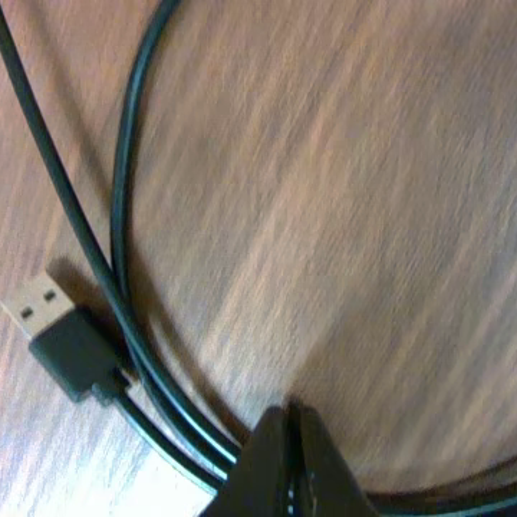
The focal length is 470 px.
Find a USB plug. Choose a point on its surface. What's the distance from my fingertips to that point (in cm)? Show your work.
Where the fingertips would meet: at (292, 428), depth ≈ 9.5 cm
USB plug: at (73, 351), depth ≈ 10.4 cm
Forward = object depth − fingertip depth = 10.4 − 9.5 = 0.9 cm
Right of the fingertips ≈ -4.9 cm
Down from the fingertips ≈ -1.4 cm
Straight-line distance = √(forward² + right² + down²) = √(0.9² + (-4.9)² + (-1.4)²) = 5.2 cm
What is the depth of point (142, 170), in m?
0.105
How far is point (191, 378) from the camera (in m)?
0.104
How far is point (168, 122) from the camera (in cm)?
10.3
